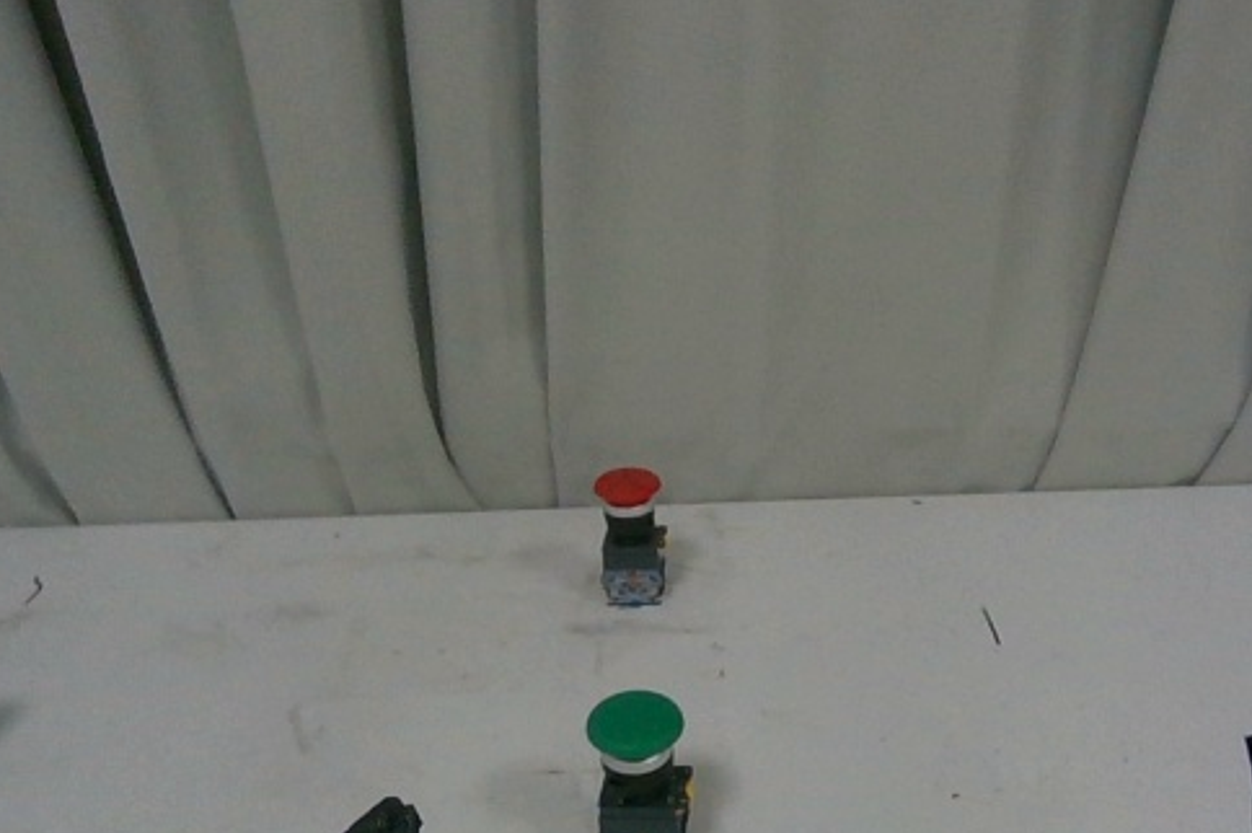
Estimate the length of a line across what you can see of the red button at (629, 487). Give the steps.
True size ≈ 3.7 cm
Edge pixels: (596, 492), (660, 483)
Size in pixels = √((660 - 596)² + (492 - 483)²) = 65 px
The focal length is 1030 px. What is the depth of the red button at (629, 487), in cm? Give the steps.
Distance from the camera = focal length × true size / size in pixels = 1030 × 3.7 / 65 = 58.6 cm
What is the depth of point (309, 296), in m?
0.61
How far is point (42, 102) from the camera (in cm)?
55.5
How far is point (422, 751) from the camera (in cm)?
51.1
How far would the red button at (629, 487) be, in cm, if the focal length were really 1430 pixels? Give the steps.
Distance from the camera = focal length × true size / size in pixels = 1430 × 3.7 / 65 = 81.4 cm
